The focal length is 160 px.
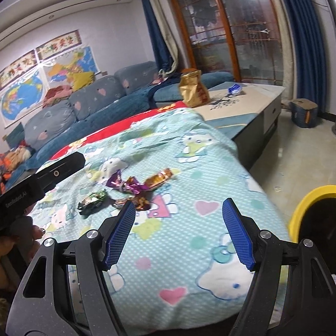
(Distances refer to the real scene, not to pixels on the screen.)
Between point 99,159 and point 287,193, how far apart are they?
996mm

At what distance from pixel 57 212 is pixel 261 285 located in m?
0.42

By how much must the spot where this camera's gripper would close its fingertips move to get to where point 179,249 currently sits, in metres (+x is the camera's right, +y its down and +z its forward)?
(0.005, 0.071, 0.055)

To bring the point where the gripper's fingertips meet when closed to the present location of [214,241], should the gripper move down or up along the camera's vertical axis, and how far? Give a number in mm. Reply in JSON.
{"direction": "down", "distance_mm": 59}

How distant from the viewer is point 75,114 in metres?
2.17

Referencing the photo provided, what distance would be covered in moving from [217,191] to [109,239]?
206mm

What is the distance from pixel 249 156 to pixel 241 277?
2.949 ft

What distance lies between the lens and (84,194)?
34.5 centimetres

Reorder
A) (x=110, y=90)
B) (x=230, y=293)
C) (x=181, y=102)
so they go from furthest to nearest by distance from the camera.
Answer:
(x=110, y=90) > (x=181, y=102) > (x=230, y=293)

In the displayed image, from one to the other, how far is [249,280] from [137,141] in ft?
1.37

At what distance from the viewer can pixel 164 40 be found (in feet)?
6.73

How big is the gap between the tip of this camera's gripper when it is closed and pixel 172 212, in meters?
0.12

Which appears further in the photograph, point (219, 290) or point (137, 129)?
point (137, 129)

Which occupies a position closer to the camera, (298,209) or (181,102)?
(298,209)

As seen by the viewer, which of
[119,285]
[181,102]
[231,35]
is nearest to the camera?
[119,285]

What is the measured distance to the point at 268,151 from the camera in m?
1.10

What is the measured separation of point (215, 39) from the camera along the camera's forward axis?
1.83m

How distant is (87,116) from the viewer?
227.1 centimetres

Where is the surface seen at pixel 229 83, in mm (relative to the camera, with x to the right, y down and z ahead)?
(642, -893, 1424)

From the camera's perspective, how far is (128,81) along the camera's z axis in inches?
100.39

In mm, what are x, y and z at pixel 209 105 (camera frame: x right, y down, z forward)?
(285, -434, 1016)

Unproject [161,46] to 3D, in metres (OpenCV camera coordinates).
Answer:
(-0.148, -2.062, 2.139)

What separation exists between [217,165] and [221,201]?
0.08 m

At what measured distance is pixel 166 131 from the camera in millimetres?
459

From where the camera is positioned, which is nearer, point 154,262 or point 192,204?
point 154,262

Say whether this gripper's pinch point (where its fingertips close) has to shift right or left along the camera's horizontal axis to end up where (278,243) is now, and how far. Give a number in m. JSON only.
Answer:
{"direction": "right", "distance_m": 0.049}

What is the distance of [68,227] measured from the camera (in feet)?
0.87
